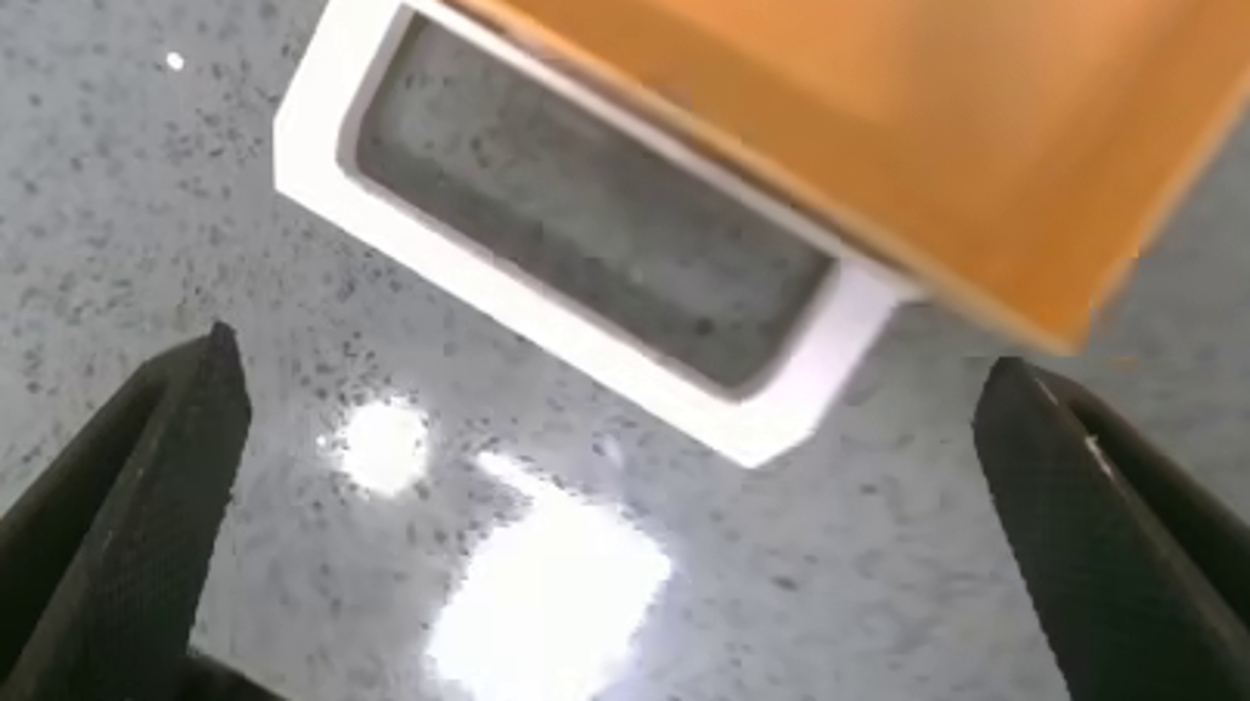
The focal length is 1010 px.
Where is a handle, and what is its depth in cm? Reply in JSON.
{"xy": [752, 420], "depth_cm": 23.9}
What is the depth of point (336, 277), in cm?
27.6
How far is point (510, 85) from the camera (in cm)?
26.2
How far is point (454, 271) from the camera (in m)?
0.241
